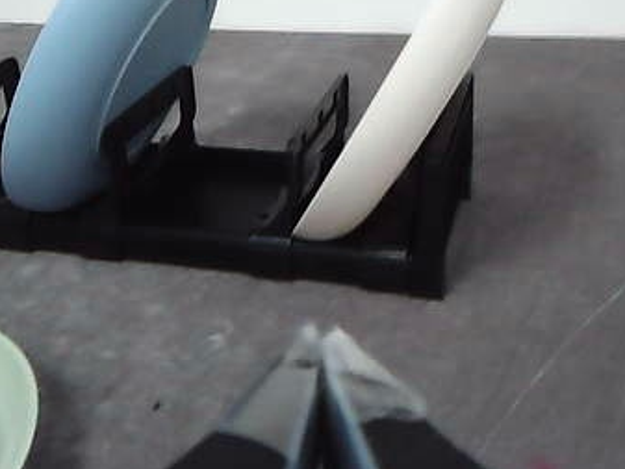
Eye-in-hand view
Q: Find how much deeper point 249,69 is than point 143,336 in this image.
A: About 311mm.
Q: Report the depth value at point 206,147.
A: About 535mm.
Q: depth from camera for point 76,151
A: About 417mm.
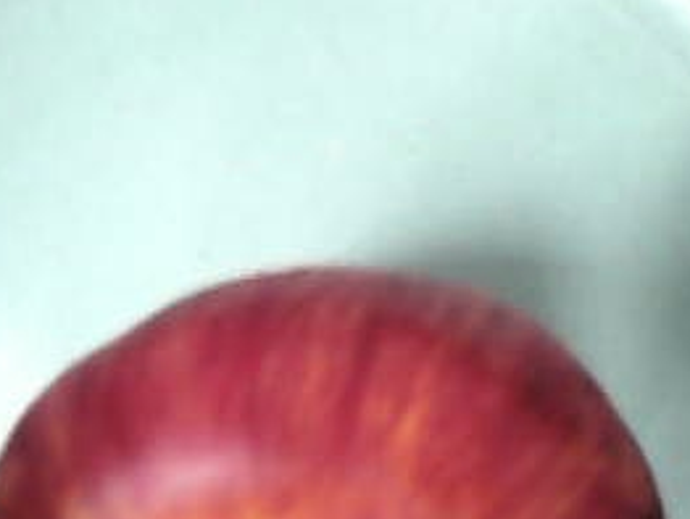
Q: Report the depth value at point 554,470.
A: About 94mm.
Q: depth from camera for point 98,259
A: About 171mm.
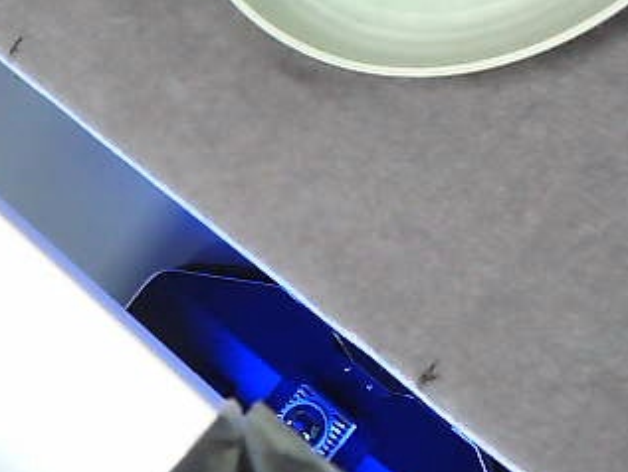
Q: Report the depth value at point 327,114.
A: About 336mm.
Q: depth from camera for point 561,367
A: About 302mm.
